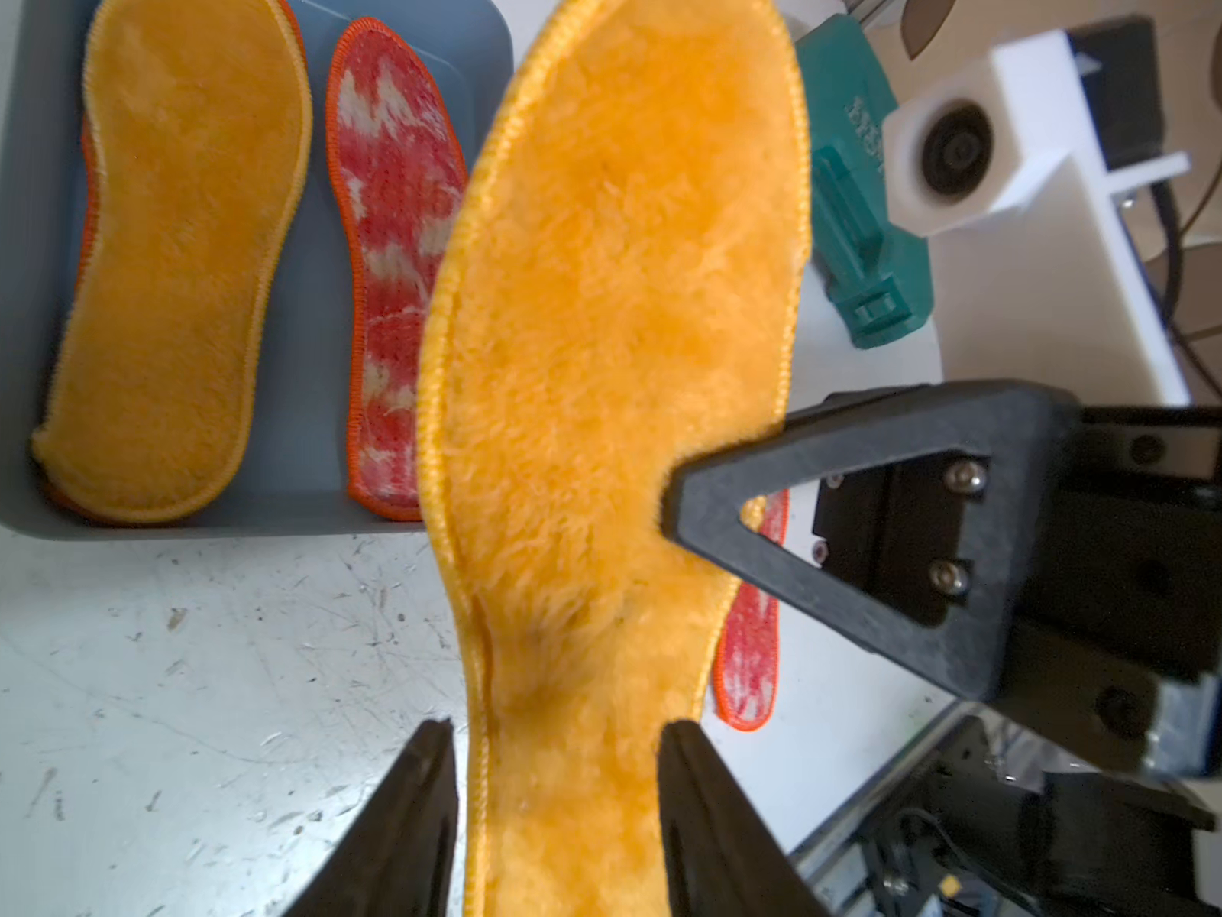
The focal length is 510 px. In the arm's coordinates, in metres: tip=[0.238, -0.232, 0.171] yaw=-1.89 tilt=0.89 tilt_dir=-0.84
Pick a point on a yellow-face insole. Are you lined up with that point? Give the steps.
Yellow-face insole: at (198, 106)
Going straight down, the gripper lands at: (535, 735)
Offset right in the picture: about -0.096 m
Offset up in the picture: about 0.216 m
Picture right, in the arm's axes = (cos(yaw), sin(yaw)) = (cos(-1.89), sin(-1.89)) = (-0.314, -0.949)
Picture up, in the arm's axes = (-sin(yaw), cos(yaw)) = (0.949, -0.314)
Move = offset right * picture right + offset up * picture up = -0.096 * (-0.314, -0.949) + 0.216 * (0.949, -0.314) = (0.235, 0.023) m
Goal = tip + move = (0.238, -0.232) + (0.235, 0.023) = (0.473, -0.209) m
Distance to move = sqrt(0.235^2 + 0.023^2) = 0.236 m
Lined up (within 0.02 m)? 0.236 >= 0.02, so no
